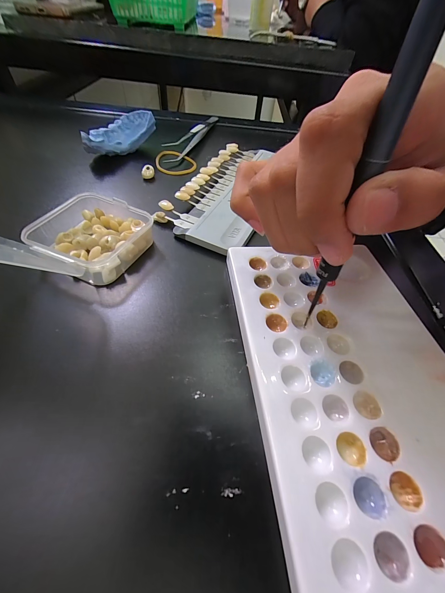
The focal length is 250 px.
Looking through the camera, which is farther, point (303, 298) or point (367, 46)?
point (367, 46)

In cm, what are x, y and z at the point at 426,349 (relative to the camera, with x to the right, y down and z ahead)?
(9.8, 2.5, 11.9)

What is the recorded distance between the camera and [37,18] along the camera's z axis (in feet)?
1.073

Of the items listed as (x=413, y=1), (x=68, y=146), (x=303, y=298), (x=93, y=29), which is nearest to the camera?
(x=303, y=298)

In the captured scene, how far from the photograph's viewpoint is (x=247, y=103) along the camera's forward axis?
37.1cm

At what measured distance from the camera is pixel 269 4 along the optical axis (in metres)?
0.369

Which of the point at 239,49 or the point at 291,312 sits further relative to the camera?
the point at 239,49

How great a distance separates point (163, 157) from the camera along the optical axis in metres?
0.252

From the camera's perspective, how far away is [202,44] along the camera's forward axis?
338mm

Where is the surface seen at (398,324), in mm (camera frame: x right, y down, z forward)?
(90, 14, 127)

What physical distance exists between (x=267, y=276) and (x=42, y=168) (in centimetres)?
46.8

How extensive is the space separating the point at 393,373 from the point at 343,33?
0.685m

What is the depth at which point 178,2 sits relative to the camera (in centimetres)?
34.3

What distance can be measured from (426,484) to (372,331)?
61mm

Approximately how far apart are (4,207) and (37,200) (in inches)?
2.12

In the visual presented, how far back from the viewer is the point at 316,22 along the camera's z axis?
0.524 meters

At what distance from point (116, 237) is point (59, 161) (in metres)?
0.377

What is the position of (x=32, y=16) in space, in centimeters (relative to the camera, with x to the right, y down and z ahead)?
(-24.9, -36.7, 32.6)

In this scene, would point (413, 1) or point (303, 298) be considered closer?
point (303, 298)

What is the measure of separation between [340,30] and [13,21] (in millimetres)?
556

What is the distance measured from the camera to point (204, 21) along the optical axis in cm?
61.6

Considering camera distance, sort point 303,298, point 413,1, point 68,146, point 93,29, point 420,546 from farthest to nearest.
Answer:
point 413,1
point 68,146
point 93,29
point 303,298
point 420,546

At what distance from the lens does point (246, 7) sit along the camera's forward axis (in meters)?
0.512
